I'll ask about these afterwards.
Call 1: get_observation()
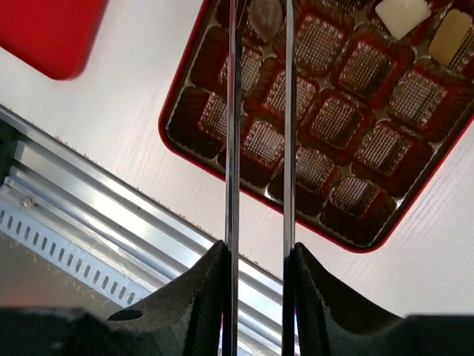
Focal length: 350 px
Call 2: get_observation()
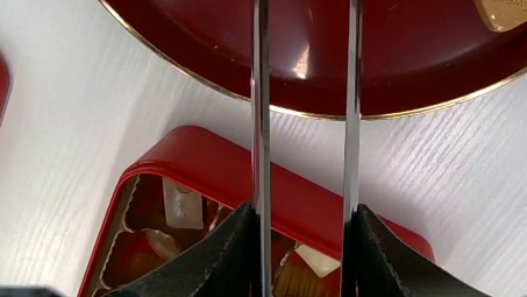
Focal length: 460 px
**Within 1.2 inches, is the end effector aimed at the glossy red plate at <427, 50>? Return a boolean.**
False

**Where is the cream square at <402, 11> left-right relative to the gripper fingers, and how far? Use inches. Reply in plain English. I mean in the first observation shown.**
The off-center distance of the cream square at <402, 11> from the gripper centerline is 3.6 inches right.

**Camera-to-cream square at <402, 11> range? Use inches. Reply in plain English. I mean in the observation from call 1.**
The estimated depth of the cream square at <402, 11> from the camera is 9.1 inches.

